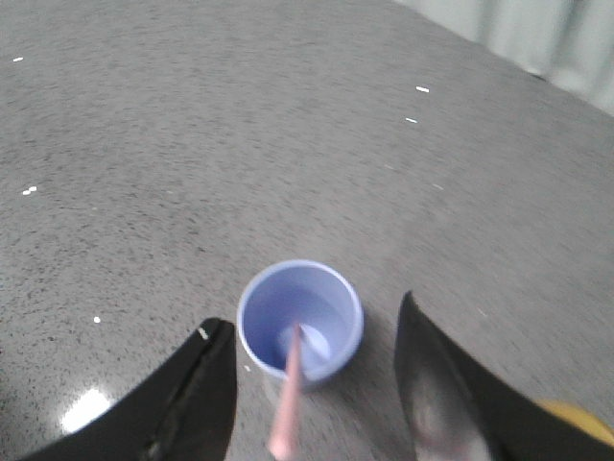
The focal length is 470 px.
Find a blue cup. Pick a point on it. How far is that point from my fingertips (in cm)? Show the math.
Where the fingertips would meet: at (316, 349), depth ≈ 11.7 cm
Blue cup: at (301, 292), depth ≈ 35.5 cm
Ahead = object depth - fingertip depth = 35.5 - 11.7 = 23.8 cm
Right of the fingertips ≈ -0.5 cm
Down from the fingertips ≈ 2.3 cm
Straight-line distance = sqrt(ahead^2 + right^2 + down^2) = sqrt(23.8^2 + (-0.5)^2 + 2.3^2) = 23.9 cm
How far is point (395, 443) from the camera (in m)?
0.365
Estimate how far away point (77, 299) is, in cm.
41.7
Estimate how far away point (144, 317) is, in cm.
41.0
